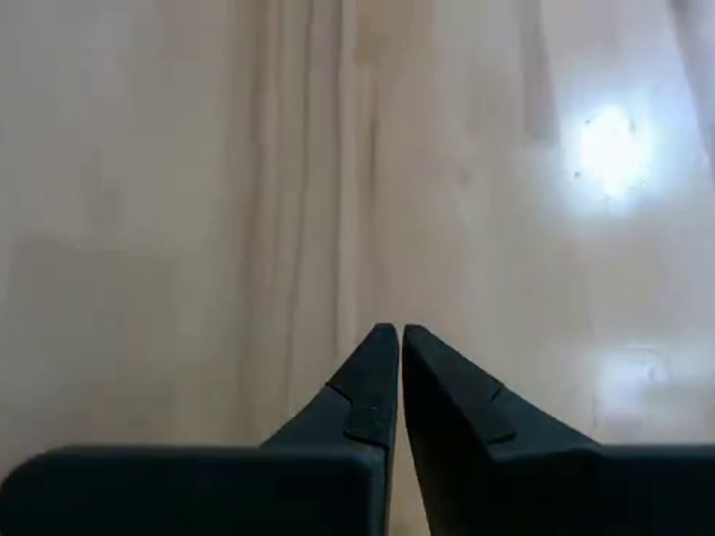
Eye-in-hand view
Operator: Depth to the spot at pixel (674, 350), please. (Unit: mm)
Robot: 190
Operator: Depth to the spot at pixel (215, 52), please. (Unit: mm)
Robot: 157
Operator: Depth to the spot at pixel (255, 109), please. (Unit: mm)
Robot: 157
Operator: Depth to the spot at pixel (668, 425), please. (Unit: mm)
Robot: 178
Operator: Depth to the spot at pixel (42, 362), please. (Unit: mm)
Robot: 117
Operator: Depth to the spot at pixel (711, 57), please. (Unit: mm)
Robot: 265
